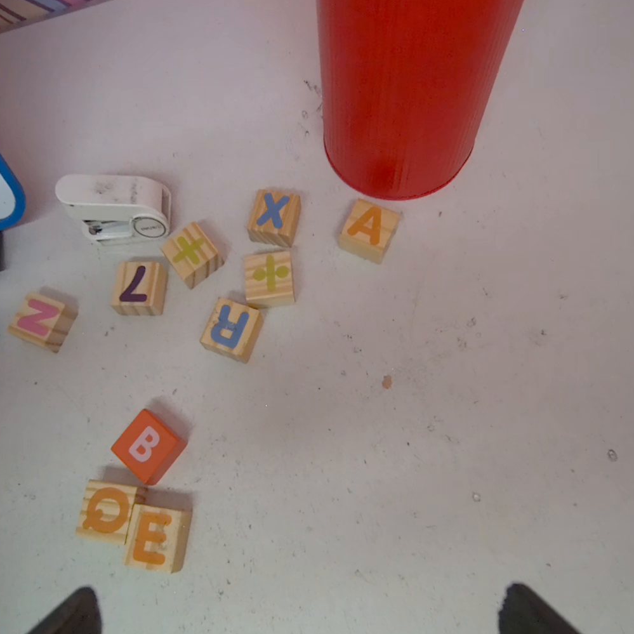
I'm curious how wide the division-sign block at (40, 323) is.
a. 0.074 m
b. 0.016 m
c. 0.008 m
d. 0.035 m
d.
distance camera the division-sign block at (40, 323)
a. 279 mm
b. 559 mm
a.
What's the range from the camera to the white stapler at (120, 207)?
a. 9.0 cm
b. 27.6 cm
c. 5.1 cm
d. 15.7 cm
b.
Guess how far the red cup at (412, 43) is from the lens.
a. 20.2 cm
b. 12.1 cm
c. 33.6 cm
a.
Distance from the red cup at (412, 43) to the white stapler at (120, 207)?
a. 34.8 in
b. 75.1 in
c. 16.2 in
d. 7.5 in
d.
